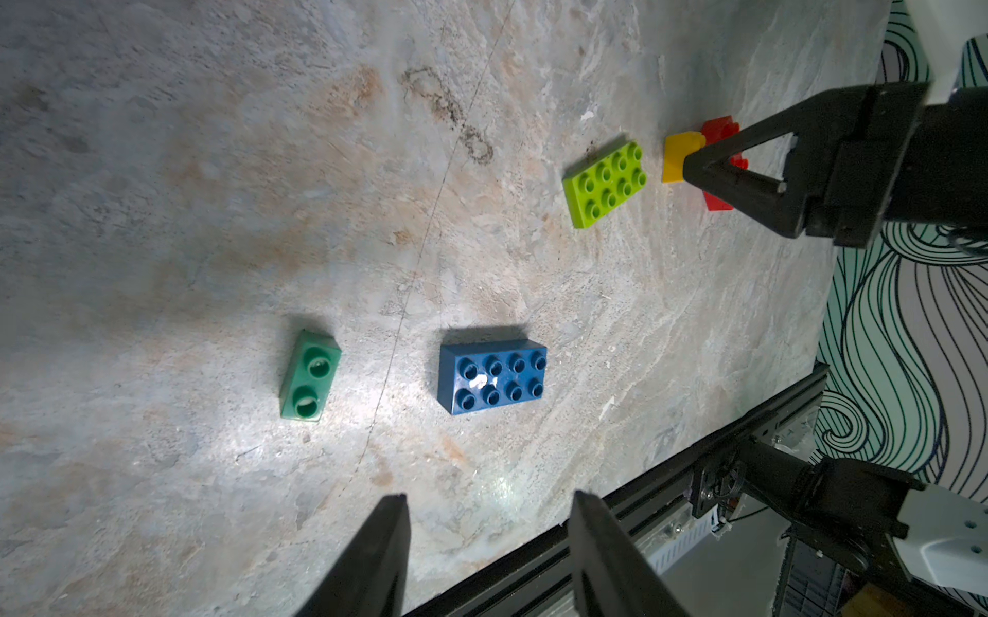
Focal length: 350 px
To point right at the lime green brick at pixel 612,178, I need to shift 0.08 m to the right and 0.06 m up.
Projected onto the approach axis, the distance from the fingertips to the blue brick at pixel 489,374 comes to 0.09 m.
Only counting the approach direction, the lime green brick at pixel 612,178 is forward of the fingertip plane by 0.17 m.
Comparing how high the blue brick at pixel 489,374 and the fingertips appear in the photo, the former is higher.
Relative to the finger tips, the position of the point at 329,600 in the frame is lower.
